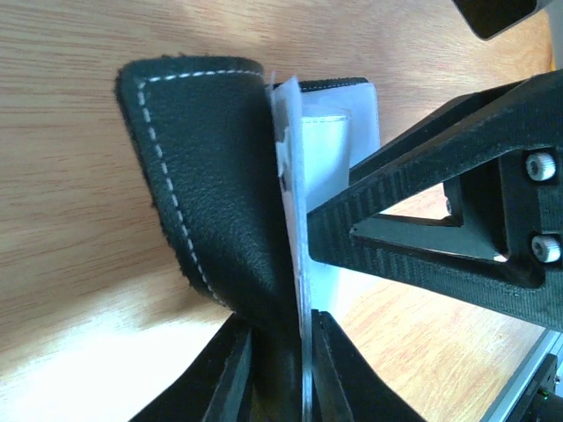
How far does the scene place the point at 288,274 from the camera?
81 mm

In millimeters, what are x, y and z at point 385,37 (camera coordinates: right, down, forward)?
(56, -90, 179)

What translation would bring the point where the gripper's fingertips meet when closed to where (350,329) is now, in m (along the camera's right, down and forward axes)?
(0.038, 0.032, 0.091)

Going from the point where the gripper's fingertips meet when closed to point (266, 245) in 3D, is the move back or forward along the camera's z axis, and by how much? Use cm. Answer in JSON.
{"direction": "back", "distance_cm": 1.9}

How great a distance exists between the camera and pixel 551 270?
3.32 inches

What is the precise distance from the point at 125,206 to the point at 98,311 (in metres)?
0.033

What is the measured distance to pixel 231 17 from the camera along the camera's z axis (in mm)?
122

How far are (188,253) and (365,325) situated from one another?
6.13 inches

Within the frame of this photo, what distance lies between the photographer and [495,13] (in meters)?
0.118

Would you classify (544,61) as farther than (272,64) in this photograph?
Yes

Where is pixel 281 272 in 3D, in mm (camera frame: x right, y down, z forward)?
(1, 15, 80)

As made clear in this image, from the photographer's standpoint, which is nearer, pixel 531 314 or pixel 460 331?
pixel 531 314

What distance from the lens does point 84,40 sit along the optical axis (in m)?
0.095

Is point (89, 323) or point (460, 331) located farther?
point (460, 331)

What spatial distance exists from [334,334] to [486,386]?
0.368 m

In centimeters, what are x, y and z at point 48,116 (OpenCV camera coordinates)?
(-6.2, -2.5, 9.1)

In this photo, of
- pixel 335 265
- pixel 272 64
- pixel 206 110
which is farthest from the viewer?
pixel 272 64

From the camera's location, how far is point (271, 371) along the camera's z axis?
0.198 feet

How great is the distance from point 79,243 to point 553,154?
0.125 meters

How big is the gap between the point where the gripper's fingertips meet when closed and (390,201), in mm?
47

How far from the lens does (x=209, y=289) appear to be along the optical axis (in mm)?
74

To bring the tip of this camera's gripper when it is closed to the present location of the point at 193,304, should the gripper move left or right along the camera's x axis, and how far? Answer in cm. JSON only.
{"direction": "left", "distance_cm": 3.1}

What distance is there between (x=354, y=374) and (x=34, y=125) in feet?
0.319

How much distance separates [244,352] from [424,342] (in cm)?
22.0

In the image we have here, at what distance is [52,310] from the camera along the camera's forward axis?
0.096m

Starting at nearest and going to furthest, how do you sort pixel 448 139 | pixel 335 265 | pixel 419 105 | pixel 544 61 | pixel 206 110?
pixel 206 110 < pixel 448 139 < pixel 335 265 < pixel 419 105 < pixel 544 61

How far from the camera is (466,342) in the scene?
297 millimetres
